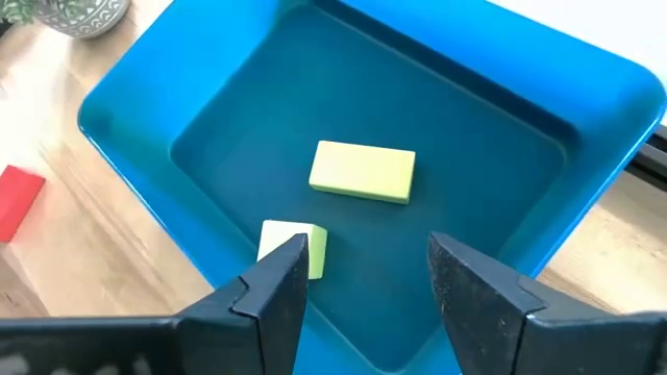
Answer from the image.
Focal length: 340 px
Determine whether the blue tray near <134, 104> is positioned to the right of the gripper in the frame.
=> no
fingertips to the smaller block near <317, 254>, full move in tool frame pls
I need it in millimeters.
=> 23 mm left / 51 mm down / 78 mm forward
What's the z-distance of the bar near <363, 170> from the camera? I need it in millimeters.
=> around 203 mm
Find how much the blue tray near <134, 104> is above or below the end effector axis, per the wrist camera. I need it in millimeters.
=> 29 mm up
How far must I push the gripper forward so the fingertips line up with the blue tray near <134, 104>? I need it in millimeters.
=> around 138 mm
